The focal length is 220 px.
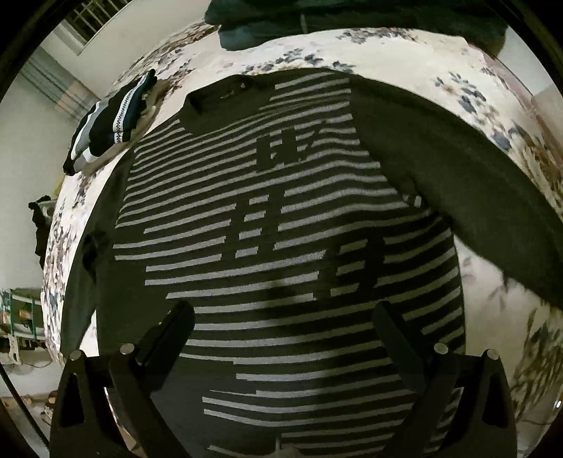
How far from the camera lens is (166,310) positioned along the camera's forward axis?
206 mm

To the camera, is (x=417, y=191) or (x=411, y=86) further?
(x=411, y=86)

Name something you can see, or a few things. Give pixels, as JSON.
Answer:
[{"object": "floral bedspread", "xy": [404, 60]}]

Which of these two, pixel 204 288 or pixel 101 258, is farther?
pixel 101 258

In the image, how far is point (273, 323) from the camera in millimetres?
176

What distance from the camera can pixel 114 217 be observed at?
279mm

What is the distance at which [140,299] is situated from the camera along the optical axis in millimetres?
219

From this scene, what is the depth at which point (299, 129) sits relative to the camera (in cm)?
23.0

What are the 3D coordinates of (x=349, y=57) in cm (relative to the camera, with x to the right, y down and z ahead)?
(11.2, -31.1, 26.4)

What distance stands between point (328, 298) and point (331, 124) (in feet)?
0.616

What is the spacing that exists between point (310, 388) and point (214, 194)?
217 millimetres

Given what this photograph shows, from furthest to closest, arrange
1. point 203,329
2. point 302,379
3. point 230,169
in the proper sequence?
point 230,169 > point 203,329 > point 302,379

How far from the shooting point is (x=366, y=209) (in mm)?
183

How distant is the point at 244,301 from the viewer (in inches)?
7.43

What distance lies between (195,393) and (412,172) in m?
0.310

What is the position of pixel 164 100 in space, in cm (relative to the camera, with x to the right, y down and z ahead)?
(-27.5, -31.7, 36.5)

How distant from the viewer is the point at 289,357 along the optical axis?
0.162 m

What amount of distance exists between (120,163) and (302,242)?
0.392 meters
